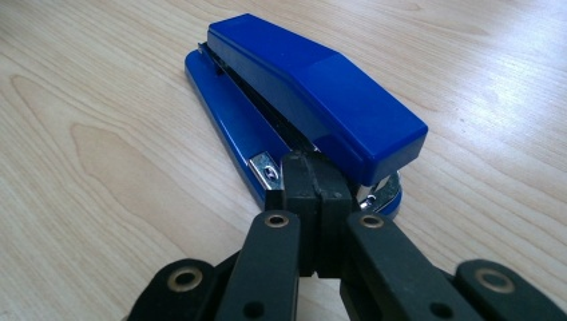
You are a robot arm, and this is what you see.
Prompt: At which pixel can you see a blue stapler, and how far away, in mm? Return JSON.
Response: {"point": [314, 87], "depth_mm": 90}

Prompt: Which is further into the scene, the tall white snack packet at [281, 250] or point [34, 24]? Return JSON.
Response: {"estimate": null}

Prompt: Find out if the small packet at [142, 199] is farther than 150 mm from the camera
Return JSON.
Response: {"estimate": null}

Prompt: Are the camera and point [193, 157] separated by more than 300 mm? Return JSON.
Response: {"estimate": false}

